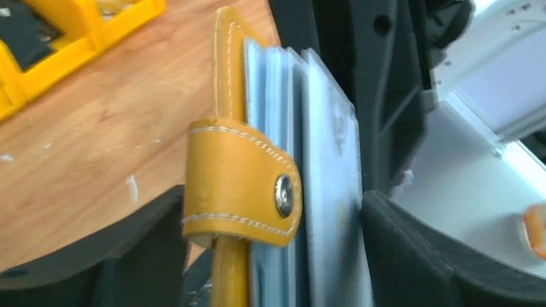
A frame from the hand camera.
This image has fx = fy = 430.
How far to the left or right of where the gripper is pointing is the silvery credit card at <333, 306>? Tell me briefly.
Just about 0.7 inches to the right.
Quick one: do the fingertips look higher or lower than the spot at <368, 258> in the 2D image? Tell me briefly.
The fingertips are higher in the 2D image.
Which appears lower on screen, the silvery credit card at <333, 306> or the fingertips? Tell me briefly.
The silvery credit card at <333, 306> is lower in the photo.
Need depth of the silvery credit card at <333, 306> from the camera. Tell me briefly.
Maybe 4.4 inches.
